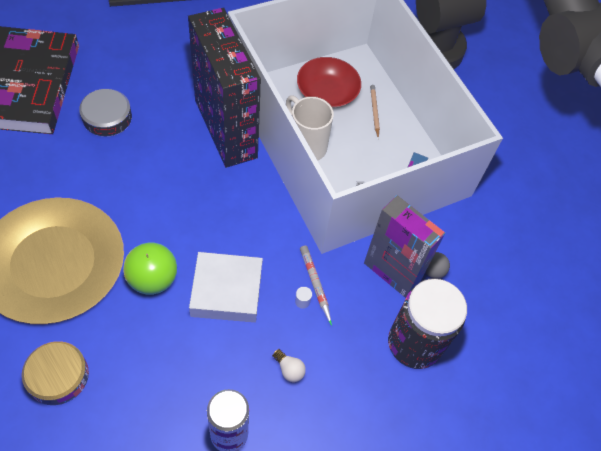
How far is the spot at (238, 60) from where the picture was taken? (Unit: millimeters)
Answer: 1061
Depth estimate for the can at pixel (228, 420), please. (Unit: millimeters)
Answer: 861
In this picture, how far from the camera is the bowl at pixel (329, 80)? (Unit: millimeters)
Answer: 1322
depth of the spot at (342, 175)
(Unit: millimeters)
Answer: 1219
